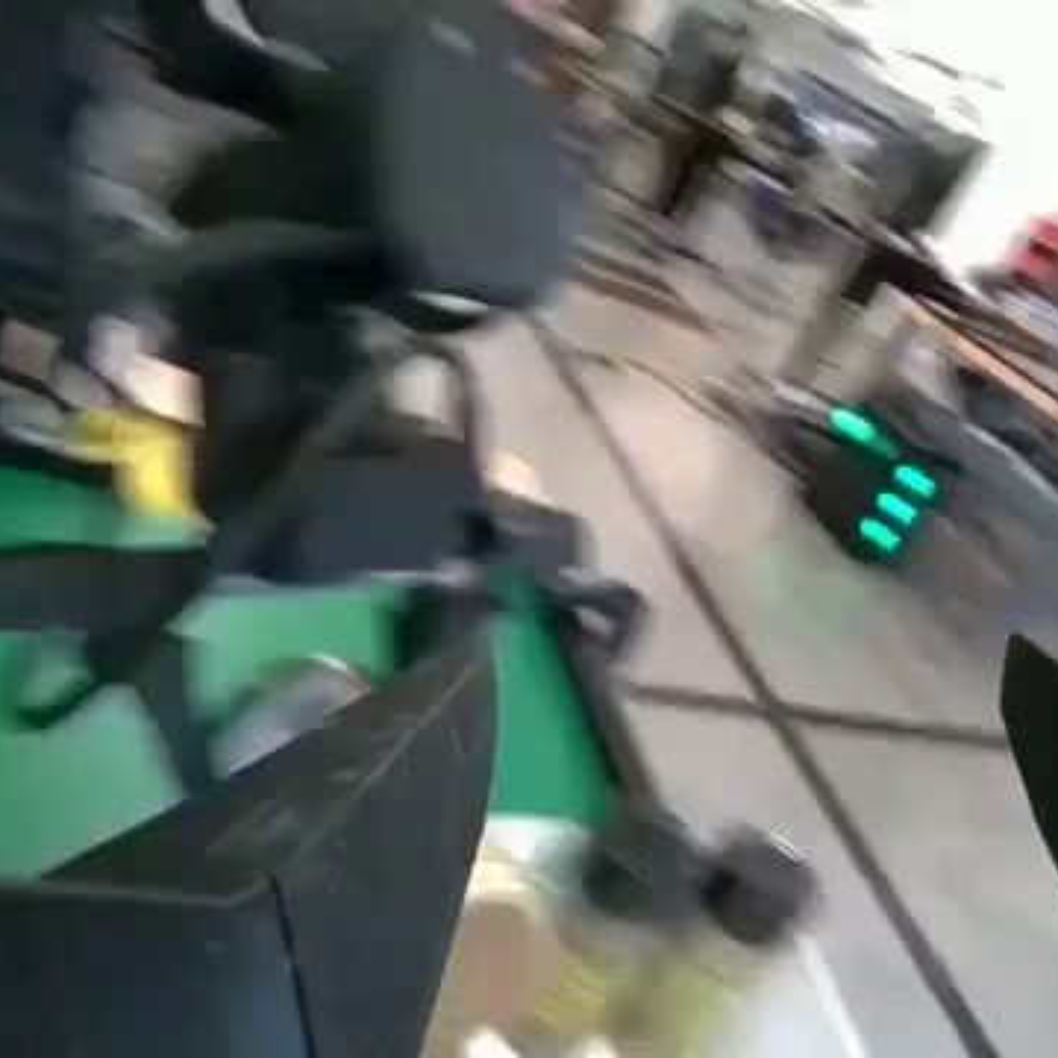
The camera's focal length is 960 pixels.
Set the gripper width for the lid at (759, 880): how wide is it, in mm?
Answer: around 39 mm
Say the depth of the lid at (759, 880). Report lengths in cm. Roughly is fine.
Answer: around 36 cm
